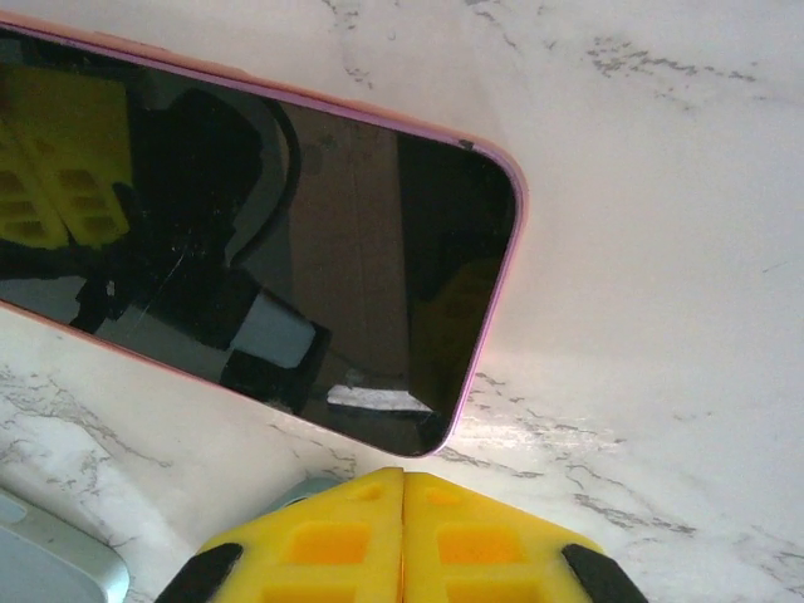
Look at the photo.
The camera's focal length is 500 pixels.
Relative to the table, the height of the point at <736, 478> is 0 in.
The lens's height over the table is 4 in.
